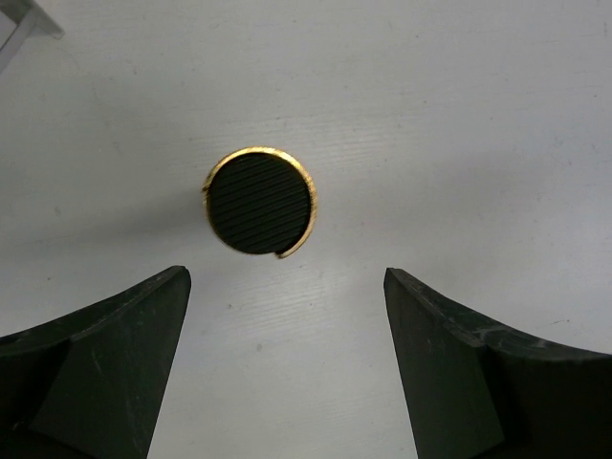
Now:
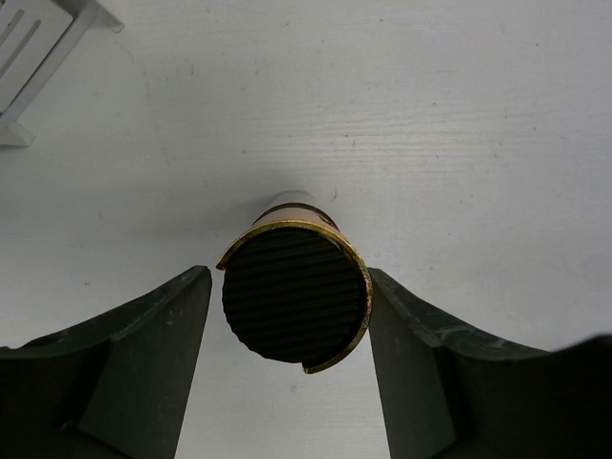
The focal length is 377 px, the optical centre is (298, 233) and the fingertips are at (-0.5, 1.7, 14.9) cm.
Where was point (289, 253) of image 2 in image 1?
[256, 173]
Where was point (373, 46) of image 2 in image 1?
[290, 42]
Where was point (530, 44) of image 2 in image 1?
[412, 36]
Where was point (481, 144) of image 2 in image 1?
[387, 117]
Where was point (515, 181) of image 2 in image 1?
[417, 144]
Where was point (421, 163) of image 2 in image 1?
[342, 137]
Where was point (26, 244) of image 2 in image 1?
out of view
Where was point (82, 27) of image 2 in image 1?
[22, 35]
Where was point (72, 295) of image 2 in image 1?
[35, 292]
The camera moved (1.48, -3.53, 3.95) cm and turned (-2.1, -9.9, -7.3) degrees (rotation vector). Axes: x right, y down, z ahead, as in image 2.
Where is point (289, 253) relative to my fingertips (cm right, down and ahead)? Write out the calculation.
In image 1: (256, 173)
Lens distortion: small
Without the rotation = (256, 173) rotated by (2.1, 9.9, 7.3) degrees = (330, 158)
Disparity in y = 158 - 253 = -95 px
Pixels from centre = 158 - 233 = -75 px
Depth = (focal length · move down - pixels from centre · move ahead) / disparity = (377 · (-3.53) - (-75) · 3.95) / (-95) = (-1330.81 - (-296.25)) / (-95) = -1034.56 / (-95) = 10.9 cm
Right of the camera = (x - centre x) · depth / focal length = (289 - 298) · 10.9 / 377 = -0.3 cm
Down from the camera = (y - centre y) · depth / focal length = (253 - 233) · 10.9 / 377 = 0.6 cm
From the fingertips = (right, down, depth) - fingertips = (-0.3, 0.6, 10.9) - (-0.5, 1.7, 14.9) = (0.2, -1.1, -4.0) cm
Between the fingers? no
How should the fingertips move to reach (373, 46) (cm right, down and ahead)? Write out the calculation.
In image 1: (290, 42)
Lens distortion: small
Without the rotation = (290, 42) rotated by (2.1, 9.9, 7.3) degrees = (382, 26)
Disparity in y = 26 - 46 = -20 px
Pixels from centre = 26 - 233 = -207 px
Depth = (focal length · move down - pixels from centre · move ahead) / disparity = (377 · (-3.53) - (-207) · 3.95) / (-20) = (-1330.81 - (-817.65)) / (-20) = -513.16 / (-20) = 25.7 cm
Right of the camera = (x - centre x) · depth / focal length = (373 - 298) · 25.7 / 377 = 5.1 cm
Down from the camera = (y - centre y) · depth / focal length = (46 - 233) · 25.7 / 377 = -12.7 cm
From the fingertips = (right, down, depth) - fingertips = (5.1, -12.7, 25.7) - (-0.5, 1.7, 14.9) = (5.6, -14.4, 10.8) cm
Between the fingers? no
